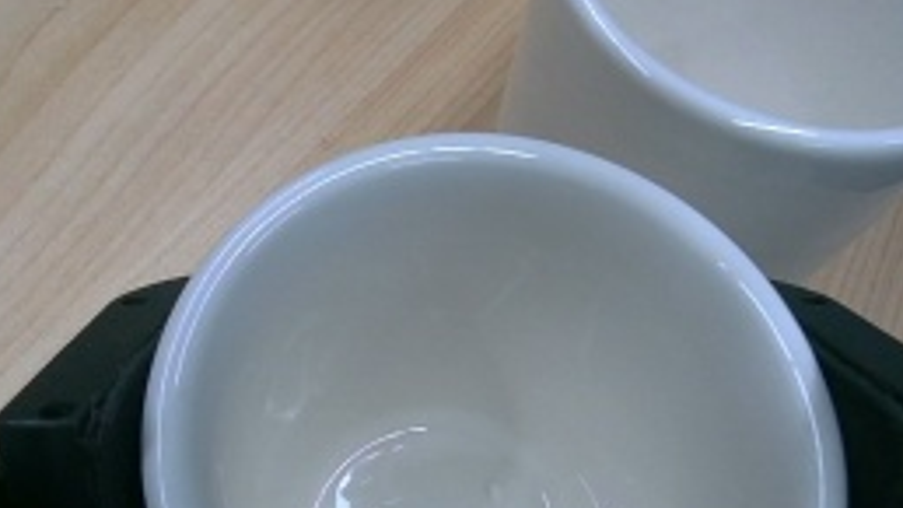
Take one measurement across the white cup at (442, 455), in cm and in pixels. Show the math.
True span ≈ 7.1 cm
Edges: (145, 455), (838, 455)
Span in pixels = 838 − 145 = 693 px
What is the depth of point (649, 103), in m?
0.090
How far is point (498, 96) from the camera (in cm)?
17.9
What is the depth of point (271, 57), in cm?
17.8
